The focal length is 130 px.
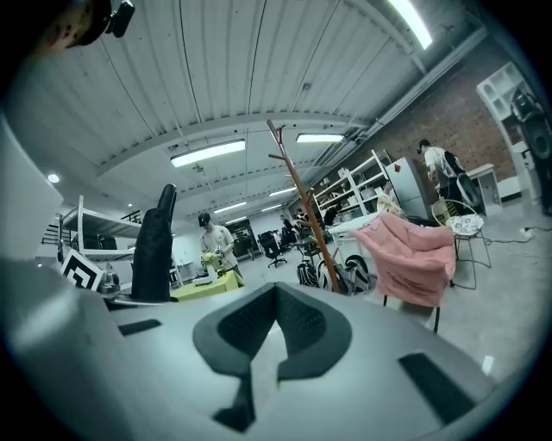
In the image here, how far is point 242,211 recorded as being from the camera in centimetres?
481.1

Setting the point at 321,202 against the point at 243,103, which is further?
the point at 321,202

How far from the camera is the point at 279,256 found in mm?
4937

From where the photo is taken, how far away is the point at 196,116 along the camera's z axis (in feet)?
4.339

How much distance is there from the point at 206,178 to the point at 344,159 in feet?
13.097

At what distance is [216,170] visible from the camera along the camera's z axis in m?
2.723

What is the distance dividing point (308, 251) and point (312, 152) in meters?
2.764

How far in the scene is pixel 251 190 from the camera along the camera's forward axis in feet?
14.933

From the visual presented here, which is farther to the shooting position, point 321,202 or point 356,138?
point 321,202

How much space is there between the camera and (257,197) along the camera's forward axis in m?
4.852

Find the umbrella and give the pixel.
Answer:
[155, 245]

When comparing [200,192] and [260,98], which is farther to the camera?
[200,192]

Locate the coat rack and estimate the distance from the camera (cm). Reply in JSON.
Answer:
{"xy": [306, 201], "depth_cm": 61.7}

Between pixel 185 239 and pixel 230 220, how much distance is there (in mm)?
2032

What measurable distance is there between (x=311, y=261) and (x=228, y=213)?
3.505 metres

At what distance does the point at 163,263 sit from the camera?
171mm

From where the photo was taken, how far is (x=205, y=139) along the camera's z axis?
1760mm

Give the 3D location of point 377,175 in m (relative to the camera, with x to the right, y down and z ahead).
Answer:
(2.273, -0.974, 2.437)

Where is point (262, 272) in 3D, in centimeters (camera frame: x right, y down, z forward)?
(-40.9, 157.1, 356.9)
